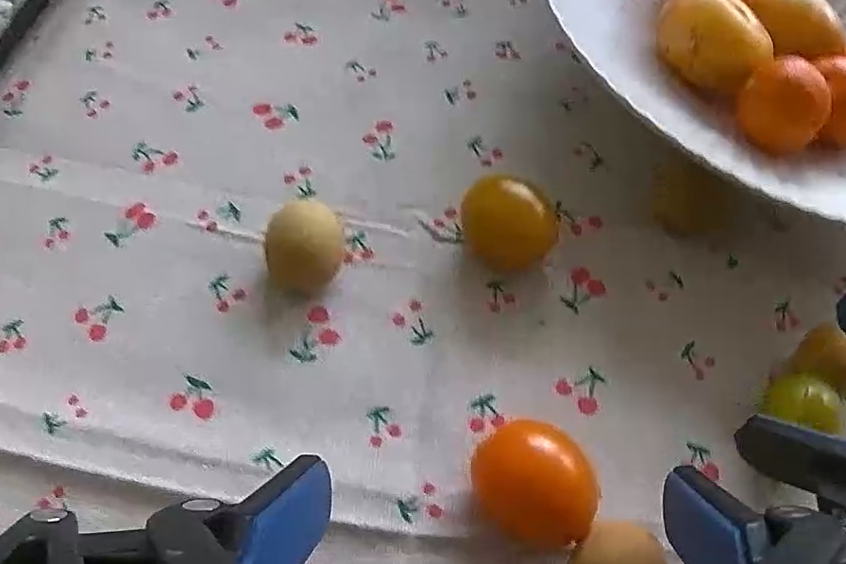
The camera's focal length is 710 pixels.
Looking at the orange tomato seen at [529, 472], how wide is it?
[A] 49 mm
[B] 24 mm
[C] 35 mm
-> C
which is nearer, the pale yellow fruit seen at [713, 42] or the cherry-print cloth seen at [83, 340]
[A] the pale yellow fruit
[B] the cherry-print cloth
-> B
